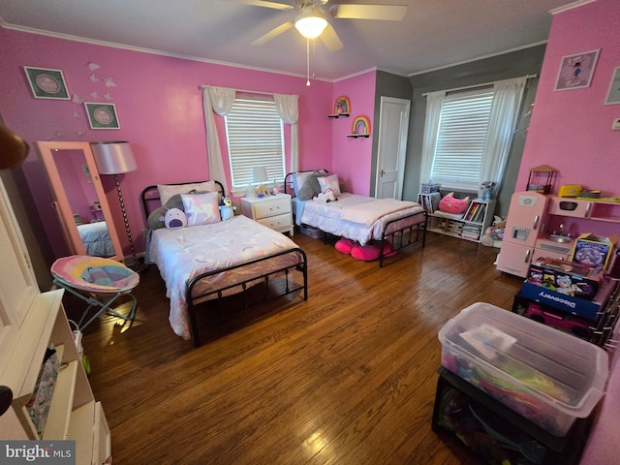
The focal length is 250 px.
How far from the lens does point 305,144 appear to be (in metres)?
4.68

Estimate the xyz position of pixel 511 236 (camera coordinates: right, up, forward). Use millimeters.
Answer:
(2284, -49, 2883)

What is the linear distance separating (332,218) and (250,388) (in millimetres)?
2465

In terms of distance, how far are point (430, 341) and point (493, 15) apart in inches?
121

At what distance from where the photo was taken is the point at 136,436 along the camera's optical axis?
55.6 inches

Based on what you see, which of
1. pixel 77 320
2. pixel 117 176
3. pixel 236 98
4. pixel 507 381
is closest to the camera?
pixel 507 381

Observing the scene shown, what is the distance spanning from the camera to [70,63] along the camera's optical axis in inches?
104

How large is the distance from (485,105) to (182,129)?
4.39m

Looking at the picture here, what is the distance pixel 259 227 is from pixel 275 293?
767mm

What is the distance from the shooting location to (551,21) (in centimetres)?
253

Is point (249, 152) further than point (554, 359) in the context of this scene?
Yes

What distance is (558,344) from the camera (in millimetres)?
1258

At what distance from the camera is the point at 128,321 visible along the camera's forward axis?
2307 millimetres

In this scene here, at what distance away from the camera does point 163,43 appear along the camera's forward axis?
9.34ft

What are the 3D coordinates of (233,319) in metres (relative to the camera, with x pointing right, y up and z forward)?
(-0.70, -0.80, 2.35)

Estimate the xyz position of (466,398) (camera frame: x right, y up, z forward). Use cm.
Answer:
(81, -86, 132)

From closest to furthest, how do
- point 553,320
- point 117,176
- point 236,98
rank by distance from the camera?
point 553,320
point 117,176
point 236,98

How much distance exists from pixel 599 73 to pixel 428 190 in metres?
2.42

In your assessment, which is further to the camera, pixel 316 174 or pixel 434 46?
pixel 316 174

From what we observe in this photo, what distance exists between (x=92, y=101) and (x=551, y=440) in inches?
176

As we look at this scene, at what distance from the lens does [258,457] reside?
4.33ft

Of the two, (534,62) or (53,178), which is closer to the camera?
(53,178)

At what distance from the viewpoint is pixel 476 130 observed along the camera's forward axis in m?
3.95
